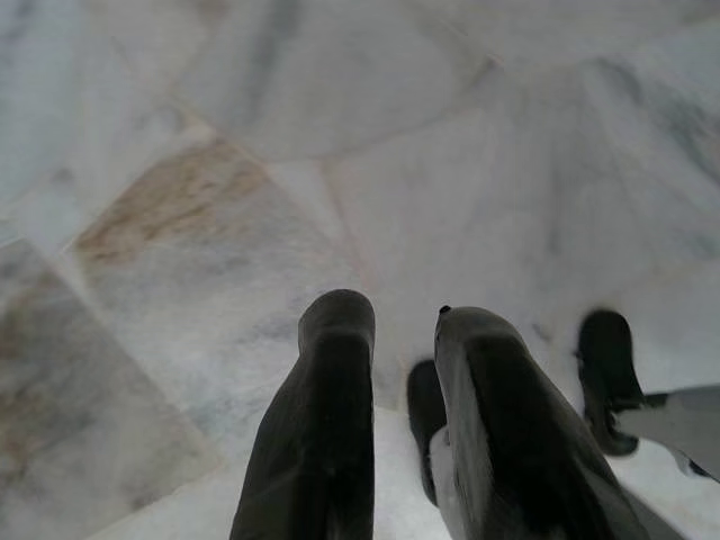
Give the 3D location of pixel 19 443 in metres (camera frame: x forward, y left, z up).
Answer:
(0.623, 0.477, -0.242)

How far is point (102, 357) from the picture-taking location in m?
0.626

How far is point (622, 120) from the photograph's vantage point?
0.627 meters

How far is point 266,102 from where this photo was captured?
624mm

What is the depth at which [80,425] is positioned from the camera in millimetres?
624

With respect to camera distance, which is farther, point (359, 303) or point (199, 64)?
point (199, 64)

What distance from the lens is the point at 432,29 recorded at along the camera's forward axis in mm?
626

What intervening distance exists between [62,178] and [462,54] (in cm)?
58.6

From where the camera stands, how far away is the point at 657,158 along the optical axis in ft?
2.054

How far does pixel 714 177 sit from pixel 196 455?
0.820 m

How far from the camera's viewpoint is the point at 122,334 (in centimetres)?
62.6

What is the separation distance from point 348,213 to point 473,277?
194 millimetres

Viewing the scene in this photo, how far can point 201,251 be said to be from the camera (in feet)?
2.059

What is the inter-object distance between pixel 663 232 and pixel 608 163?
4.83 inches

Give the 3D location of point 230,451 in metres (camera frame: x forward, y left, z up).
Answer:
(0.625, 0.185, -0.253)

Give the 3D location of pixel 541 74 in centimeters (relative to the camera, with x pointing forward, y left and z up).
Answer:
(62.8, -25.0, 27.3)

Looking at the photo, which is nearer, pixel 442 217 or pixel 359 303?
pixel 359 303

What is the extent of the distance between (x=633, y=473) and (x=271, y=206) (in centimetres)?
62.8

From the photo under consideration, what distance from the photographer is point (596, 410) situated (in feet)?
1.928

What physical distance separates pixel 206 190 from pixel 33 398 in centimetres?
37.7
